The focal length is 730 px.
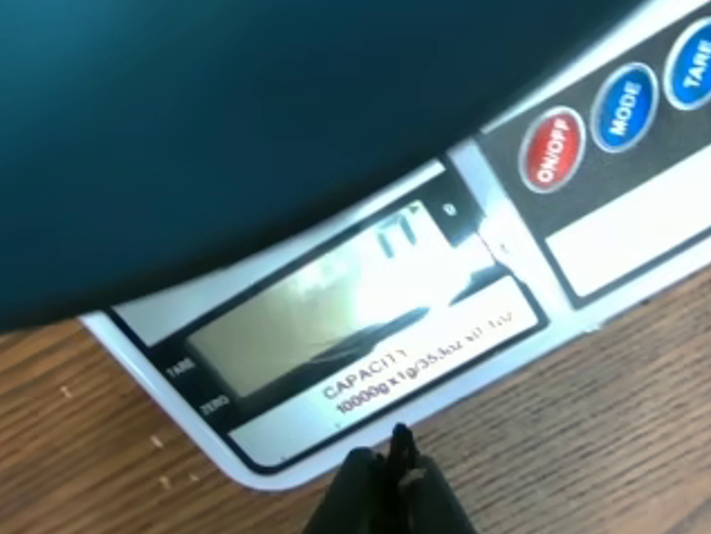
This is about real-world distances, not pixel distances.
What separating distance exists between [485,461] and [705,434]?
51 mm

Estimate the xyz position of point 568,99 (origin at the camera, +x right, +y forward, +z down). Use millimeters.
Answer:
(36, 121, -29)

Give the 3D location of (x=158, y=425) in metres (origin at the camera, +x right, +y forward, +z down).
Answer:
(-0.044, 0.169, 0.035)

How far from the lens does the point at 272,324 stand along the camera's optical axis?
0.456ft

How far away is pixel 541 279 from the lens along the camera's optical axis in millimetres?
136

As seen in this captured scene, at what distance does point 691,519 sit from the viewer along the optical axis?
6.82 inches

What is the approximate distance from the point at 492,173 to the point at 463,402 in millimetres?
60

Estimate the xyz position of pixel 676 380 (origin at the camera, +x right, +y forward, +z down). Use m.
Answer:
(0.072, 0.160, 0.025)

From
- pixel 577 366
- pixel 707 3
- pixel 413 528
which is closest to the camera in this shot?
pixel 413 528

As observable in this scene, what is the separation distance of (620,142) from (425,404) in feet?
0.209

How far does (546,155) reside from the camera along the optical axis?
0.126 metres

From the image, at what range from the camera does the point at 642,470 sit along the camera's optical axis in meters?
0.169

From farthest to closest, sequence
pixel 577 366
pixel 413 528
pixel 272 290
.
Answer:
pixel 577 366 > pixel 272 290 > pixel 413 528

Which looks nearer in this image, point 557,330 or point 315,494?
point 557,330

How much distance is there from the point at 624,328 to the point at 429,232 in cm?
5.5

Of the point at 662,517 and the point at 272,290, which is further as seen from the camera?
the point at 662,517

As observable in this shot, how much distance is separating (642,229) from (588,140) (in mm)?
21

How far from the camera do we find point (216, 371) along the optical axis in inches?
5.65

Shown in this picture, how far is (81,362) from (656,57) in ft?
0.433

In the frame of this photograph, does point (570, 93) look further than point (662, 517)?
No

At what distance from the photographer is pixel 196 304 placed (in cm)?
13.6

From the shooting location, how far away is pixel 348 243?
0.435 feet

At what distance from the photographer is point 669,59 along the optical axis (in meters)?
0.118
